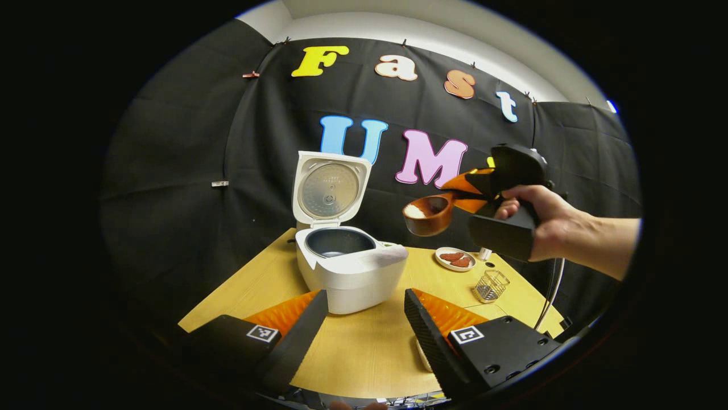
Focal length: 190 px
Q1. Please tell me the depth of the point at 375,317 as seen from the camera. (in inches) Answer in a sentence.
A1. From the viewpoint of this photo, the point at 375,317 is 14.7 in away.

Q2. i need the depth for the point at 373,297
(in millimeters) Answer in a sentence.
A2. Along the camera's viewing axis, the point at 373,297 is 380 mm out.

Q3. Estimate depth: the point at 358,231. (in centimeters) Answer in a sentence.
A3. The estimated depth of the point at 358,231 from the camera is 58.8 cm.

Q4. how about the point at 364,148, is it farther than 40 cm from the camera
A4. Yes.

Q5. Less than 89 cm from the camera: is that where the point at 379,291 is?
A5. Yes.

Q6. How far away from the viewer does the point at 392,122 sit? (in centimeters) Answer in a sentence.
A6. The range from the camera to the point at 392,122 is 78.3 cm.

